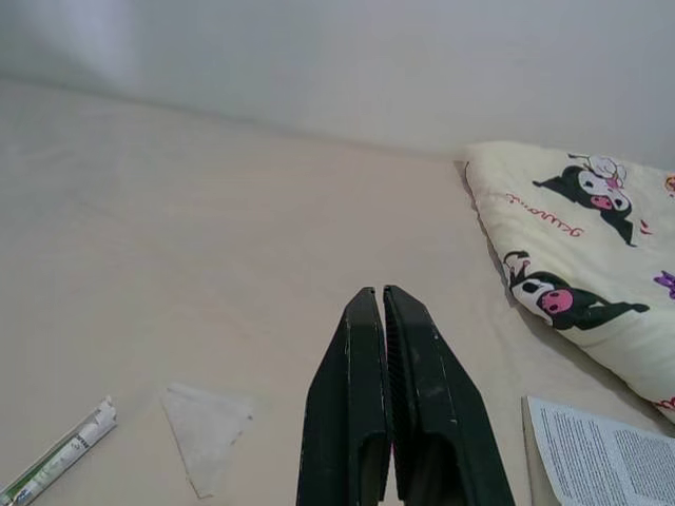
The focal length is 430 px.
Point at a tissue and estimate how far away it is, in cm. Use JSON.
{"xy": [206, 432], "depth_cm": 44.1}
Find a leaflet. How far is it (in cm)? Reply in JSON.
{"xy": [601, 454], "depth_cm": 47.8}
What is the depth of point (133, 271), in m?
0.604
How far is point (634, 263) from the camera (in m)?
0.735
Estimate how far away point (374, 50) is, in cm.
91.1
